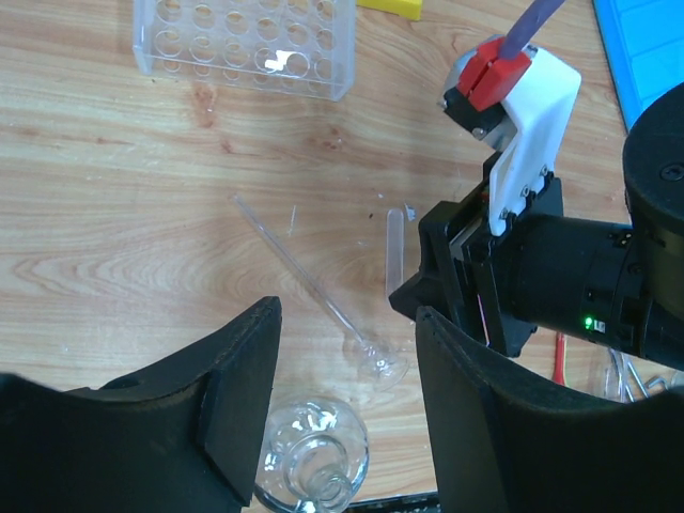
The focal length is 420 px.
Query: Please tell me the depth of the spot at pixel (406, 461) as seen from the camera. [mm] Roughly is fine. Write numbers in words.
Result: three hundred thirty-three millimetres
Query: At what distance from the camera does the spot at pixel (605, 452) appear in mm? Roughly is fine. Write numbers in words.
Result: forty-five millimetres
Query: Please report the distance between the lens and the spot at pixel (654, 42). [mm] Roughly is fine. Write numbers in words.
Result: four hundred one millimetres
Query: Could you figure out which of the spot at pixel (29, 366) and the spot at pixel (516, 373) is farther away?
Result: the spot at pixel (29, 366)
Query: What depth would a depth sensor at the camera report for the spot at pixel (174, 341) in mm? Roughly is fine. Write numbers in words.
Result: two hundred seventy-six millimetres
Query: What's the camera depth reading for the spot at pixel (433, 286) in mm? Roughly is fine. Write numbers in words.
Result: two hundred forty millimetres
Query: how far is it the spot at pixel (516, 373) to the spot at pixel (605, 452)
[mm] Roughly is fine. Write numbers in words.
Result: forty-two millimetres
